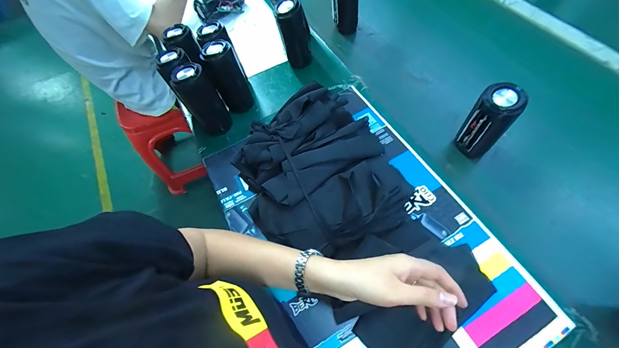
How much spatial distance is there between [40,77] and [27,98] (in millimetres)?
195

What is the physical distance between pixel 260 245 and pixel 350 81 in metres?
0.429

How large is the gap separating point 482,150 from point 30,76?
6.067 ft

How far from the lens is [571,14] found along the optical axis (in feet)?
2.794

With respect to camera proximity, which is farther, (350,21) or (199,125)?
(350,21)

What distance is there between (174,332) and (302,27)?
1.936 ft

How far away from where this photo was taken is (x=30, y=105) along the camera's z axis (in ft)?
4.561

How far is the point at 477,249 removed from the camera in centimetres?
42.6

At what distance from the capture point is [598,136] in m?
0.534

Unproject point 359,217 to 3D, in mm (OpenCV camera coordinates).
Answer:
(76, 65, 403)

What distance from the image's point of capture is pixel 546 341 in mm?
366

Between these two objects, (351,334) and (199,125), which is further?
(199,125)

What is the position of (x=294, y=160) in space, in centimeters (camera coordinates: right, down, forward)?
(-2.5, -2.2, 44.1)

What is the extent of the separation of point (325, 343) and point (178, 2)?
0.806m

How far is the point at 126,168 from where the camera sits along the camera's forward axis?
4.330ft

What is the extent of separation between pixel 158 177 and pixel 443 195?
1228 mm

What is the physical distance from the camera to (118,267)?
20.5 cm

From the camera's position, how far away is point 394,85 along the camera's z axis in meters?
0.614

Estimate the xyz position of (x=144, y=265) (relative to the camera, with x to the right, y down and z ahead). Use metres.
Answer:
(-0.141, 0.078, 0.228)

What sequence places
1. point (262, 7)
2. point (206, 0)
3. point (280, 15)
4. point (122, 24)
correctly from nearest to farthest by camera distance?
point (280, 15) → point (122, 24) → point (206, 0) → point (262, 7)

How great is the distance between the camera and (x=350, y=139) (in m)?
0.460

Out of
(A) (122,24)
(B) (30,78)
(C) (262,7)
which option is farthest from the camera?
(B) (30,78)

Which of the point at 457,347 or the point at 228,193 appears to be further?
the point at 228,193
